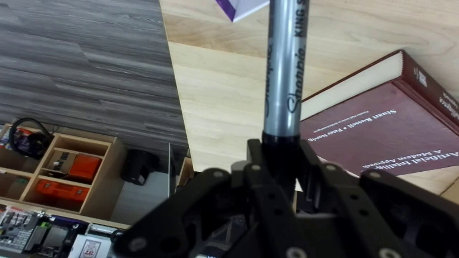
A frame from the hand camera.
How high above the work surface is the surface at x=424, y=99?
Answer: ~41 mm.
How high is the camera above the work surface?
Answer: ~257 mm.
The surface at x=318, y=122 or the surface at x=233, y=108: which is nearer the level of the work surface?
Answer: The surface at x=233, y=108.
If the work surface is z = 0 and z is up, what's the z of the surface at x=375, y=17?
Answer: ~0 mm.
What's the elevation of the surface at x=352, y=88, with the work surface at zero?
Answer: ~24 mm.
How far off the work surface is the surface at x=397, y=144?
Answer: ~37 mm.
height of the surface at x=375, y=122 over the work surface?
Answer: ~38 mm.
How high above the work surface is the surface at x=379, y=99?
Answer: ~39 mm.
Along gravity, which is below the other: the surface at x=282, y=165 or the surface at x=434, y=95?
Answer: The surface at x=434, y=95.
